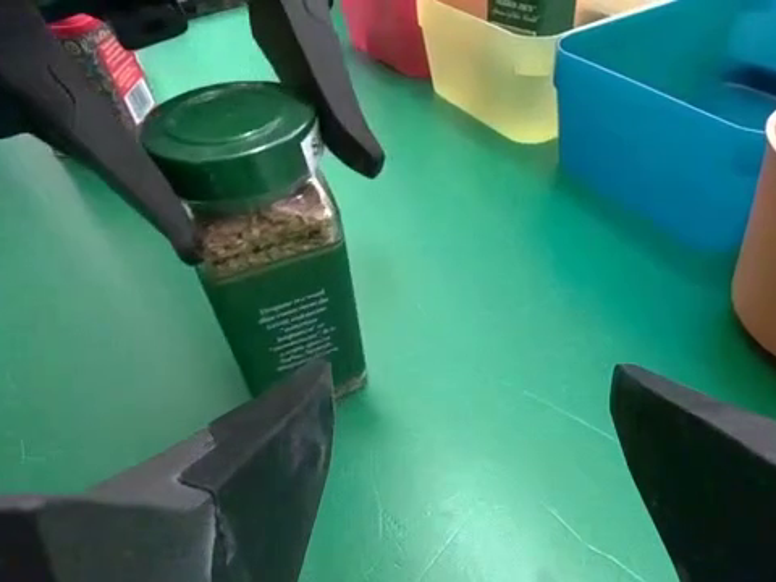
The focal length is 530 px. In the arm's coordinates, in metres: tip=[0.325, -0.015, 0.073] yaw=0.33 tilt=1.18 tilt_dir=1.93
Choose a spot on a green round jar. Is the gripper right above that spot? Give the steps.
Green round jar: at (267, 243)
Going straight down, the gripper lands at: (484, 534)
Gap right in the picture ≈ -0.052 m
Gap up in the picture ≈ 0.041 m
Picture right, in the arm's axes = (cos(yaw), sin(yaw)) = (cos(0.33), sin(0.33)) = (0.946, 0.324)
Picture up, in the arm's axes = (-sin(yaw), cos(yaw)) = (-0.324, 0.946)
Move = gap right · picture right + gap up · picture up = -0.052 · (0.946, 0.324) + 0.041 · (-0.324, 0.946) = (-0.062, 0.022) m
Target = tip + move = (0.325, -0.015) + (-0.062, 0.022) = (0.263, 0.007) m
Length of the move = √((-0.062)² + 0.022²) = 0.066 m
Lined up (within 0.02 m)? 0.066 ≥ 0.02, so no
